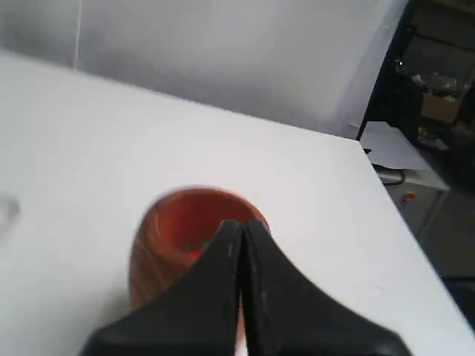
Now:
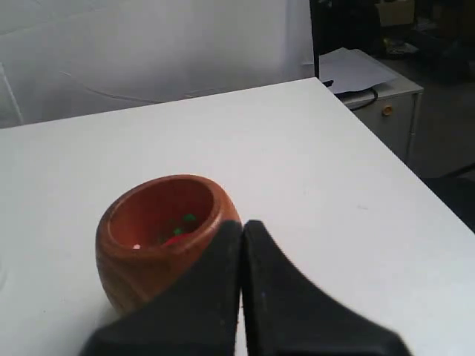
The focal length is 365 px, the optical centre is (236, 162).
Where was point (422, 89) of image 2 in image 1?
[448, 190]
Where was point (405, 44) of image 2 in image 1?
[437, 140]
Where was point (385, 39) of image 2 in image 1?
[420, 128]
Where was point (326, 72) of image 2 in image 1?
[367, 139]
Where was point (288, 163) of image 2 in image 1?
[314, 215]
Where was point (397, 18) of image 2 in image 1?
[438, 113]
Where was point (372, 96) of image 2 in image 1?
[399, 177]
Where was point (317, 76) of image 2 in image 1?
[358, 140]
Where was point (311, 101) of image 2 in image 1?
[349, 163]
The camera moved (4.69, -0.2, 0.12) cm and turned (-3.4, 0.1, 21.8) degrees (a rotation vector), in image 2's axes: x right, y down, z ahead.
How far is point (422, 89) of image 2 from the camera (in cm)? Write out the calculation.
In image 1: (448, 190)
Lens distortion: small
Without the rotation = (448, 190) rotated by (3.4, -0.1, -21.8) degrees = (439, 88)
Shift in x = 439 - 422 = 17 px
Pixels from centre = 439 - 236 = 203 px
Depth = (focal length * move right - pixels from centre * move ahead) / shift = (365 * 4.69 - 203 * 0.12) / 17 = (1711.85 - 24.36) / 17 = 1687.49 / 17 = 99.3 cm
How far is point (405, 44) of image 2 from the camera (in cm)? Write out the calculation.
In image 1: (437, 140)
Lens distortion: small
Without the rotation = (437, 140) rotated by (3.4, -0.1, -21.8) degrees = (412, 45)
Shift in x = 412 - 405 = 7 px, too small to triangulate
Depth by eye: about 270.4 cm
